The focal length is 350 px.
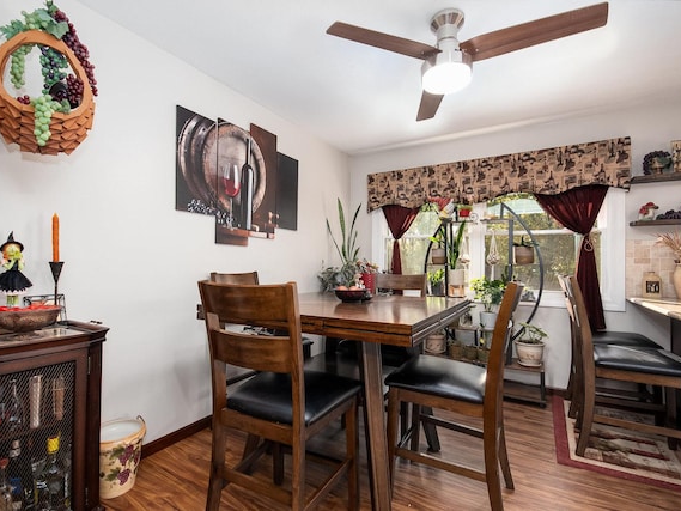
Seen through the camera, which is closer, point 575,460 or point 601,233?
point 575,460

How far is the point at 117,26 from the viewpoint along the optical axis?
1.94 meters

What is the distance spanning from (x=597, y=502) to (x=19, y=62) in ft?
10.5

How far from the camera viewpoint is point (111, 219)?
191 centimetres

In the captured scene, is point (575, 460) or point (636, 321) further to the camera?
point (636, 321)

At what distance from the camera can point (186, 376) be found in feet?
7.63

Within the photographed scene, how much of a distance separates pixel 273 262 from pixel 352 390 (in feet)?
6.08

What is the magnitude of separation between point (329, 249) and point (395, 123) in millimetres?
1492

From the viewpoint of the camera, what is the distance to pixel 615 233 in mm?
3123

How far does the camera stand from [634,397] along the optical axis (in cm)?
282

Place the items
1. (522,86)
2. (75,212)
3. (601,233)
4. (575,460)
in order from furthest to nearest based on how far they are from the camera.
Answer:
1. (601,233)
2. (522,86)
3. (575,460)
4. (75,212)

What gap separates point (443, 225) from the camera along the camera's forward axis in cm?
348

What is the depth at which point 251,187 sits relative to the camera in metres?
2.88

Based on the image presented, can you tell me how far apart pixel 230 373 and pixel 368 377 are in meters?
1.62

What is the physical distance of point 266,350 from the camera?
1193 millimetres

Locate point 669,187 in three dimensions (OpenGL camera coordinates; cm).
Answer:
(269, 56, -297)

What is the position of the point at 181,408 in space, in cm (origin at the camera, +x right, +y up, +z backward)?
(-105, -101, -228)

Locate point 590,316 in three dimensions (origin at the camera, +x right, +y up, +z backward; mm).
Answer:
(2147, -524, -3100)

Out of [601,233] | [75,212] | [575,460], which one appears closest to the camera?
[75,212]

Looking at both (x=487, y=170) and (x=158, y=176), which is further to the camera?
(x=487, y=170)

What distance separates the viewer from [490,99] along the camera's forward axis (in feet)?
9.44

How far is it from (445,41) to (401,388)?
69.2 inches

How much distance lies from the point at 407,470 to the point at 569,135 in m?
3.15
